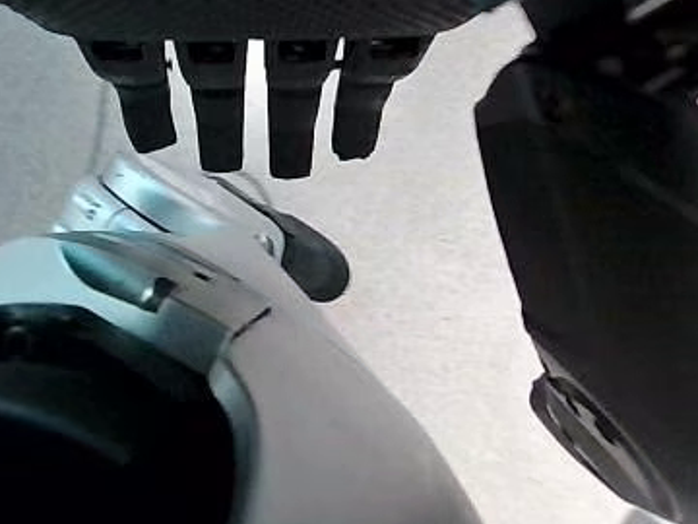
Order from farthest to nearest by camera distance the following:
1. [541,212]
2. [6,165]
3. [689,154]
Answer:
[6,165] → [541,212] → [689,154]

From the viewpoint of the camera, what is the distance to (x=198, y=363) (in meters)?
0.09

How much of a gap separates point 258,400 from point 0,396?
3.3 cm

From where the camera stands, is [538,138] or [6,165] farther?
[6,165]

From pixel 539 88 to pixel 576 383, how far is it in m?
0.07

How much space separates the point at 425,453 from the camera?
0.10 metres

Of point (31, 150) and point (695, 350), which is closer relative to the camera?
point (695, 350)

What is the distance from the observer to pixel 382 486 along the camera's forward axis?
0.255ft

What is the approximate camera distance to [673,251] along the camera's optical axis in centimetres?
8.8

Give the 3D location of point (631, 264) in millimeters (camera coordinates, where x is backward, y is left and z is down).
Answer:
(-97, -43, 0)

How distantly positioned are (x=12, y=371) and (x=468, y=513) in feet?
0.22

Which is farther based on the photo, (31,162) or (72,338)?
(31,162)

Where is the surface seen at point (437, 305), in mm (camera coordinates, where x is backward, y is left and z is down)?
(-605, -86, 43)

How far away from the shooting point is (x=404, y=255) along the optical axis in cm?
59.5

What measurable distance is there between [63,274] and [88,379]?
46 mm

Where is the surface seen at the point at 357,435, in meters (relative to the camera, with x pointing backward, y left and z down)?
(-0.084, -0.001, 0.024)

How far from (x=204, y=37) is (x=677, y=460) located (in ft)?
0.40

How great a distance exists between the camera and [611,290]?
4.16 inches

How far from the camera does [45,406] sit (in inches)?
2.61

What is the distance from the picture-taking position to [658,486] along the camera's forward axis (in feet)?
0.44

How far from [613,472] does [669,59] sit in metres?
0.10

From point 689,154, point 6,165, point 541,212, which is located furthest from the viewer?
point 6,165

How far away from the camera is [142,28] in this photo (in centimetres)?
10.4
